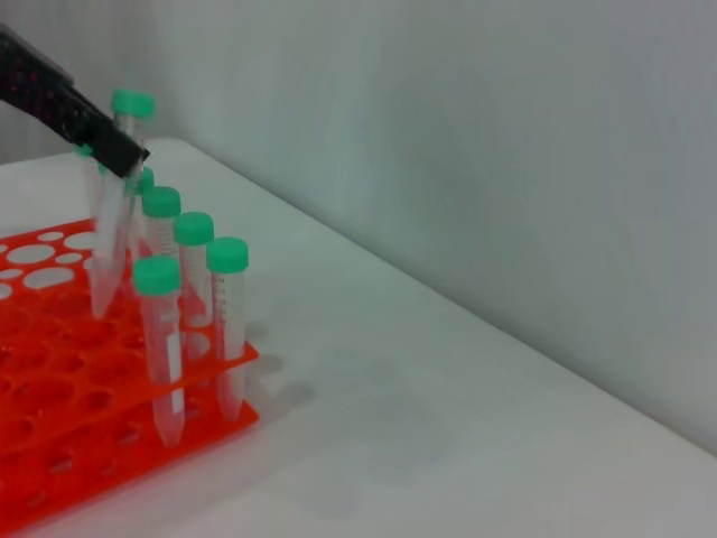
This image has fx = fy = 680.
Estimate the camera's range to point (654, 269). Tell me briefly.

Point (654, 269) sits 42.7 cm from the camera.

In this picture, how far from the camera is point (183, 19)? Tell me briefly.

The scene depth at point (183, 19) is 75.1 cm.

Give the 3D distance separating point (64, 407) and point (677, 476). Answer in a sentence.

A straight line from point (64, 407) to point (677, 476) would be 35.0 cm long.

Say the depth of point (645, 309). Answer in a sentence.

The estimated depth of point (645, 309) from the camera is 44.0 cm.

I'd like the distance from the camera to point (520, 91). Tell me briefly.

Looking through the camera, point (520, 91) is about 45.7 cm away.

